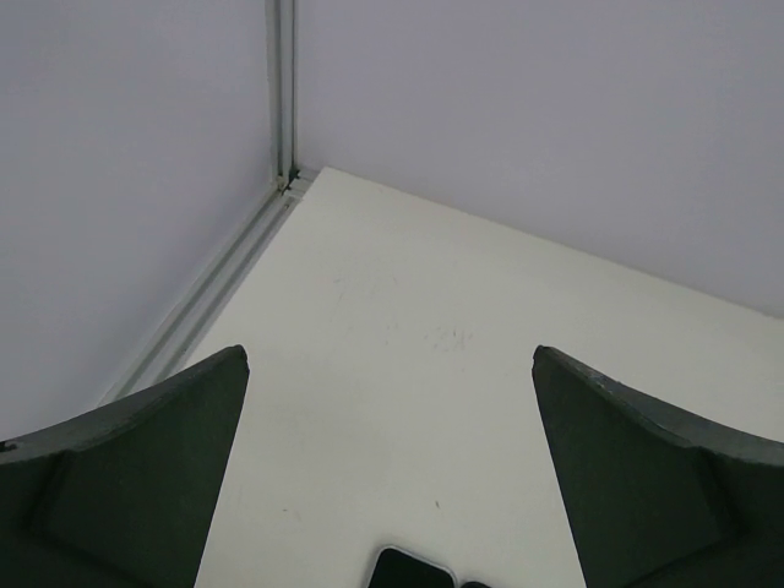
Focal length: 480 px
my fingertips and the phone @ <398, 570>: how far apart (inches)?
13.2 inches, roughly.
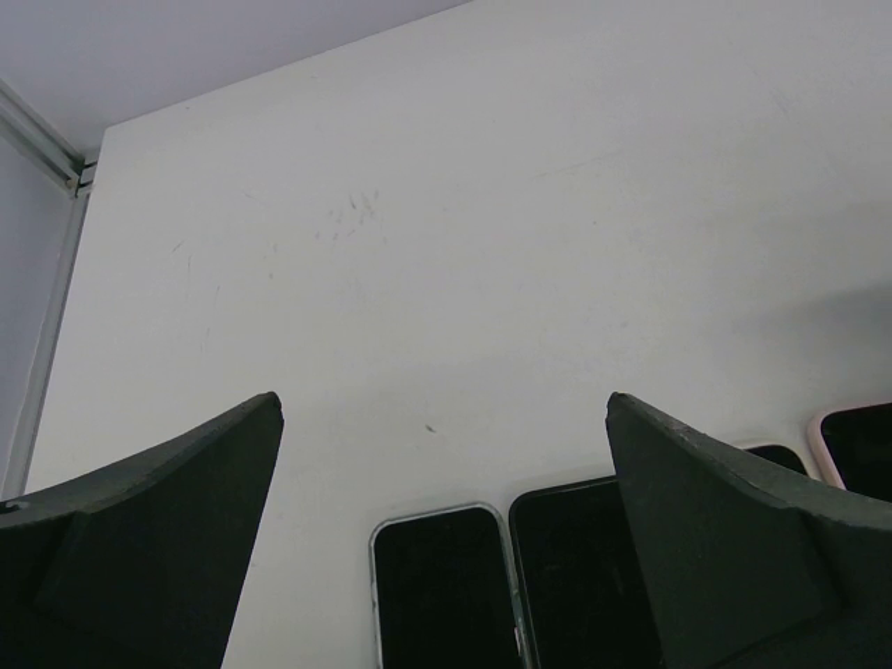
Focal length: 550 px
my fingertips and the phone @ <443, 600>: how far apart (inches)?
6.6 inches, roughly.
